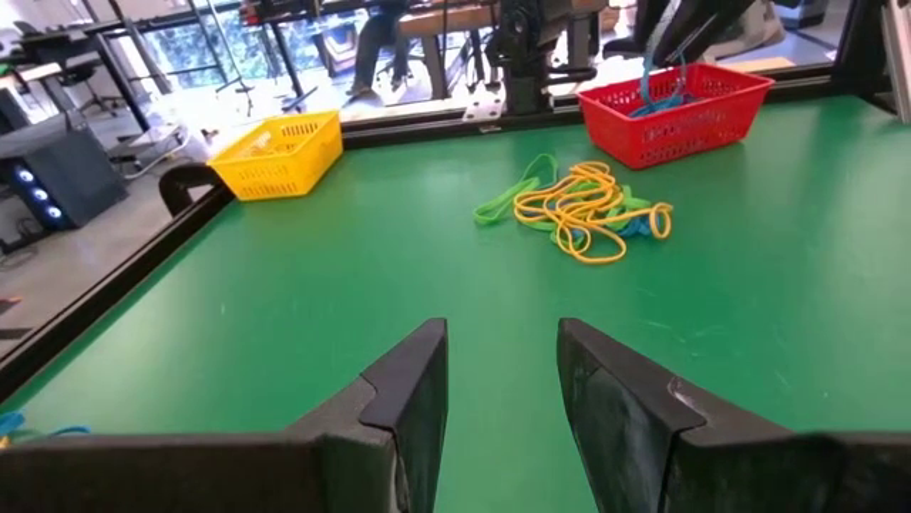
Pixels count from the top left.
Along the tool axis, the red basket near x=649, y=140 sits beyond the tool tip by 339mm.
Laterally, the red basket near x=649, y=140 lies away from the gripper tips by 163mm to the right.
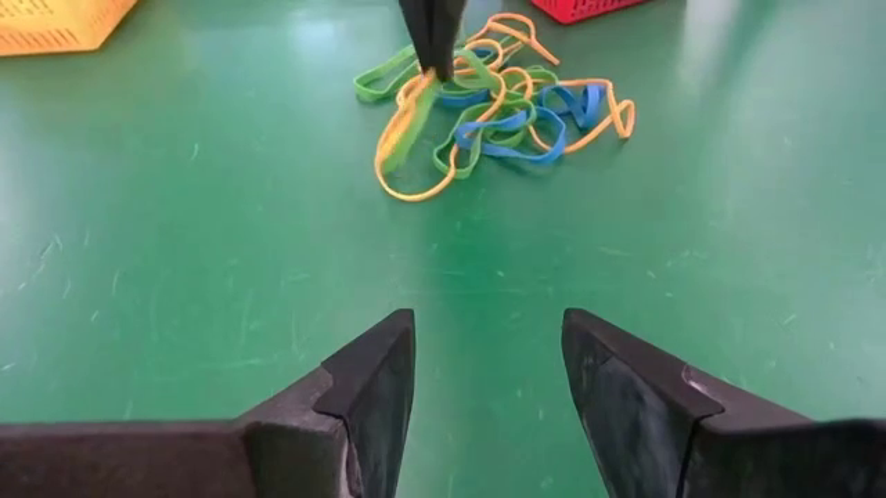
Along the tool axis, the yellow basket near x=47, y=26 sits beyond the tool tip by 261mm.
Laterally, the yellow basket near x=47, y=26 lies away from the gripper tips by 300mm to the left.
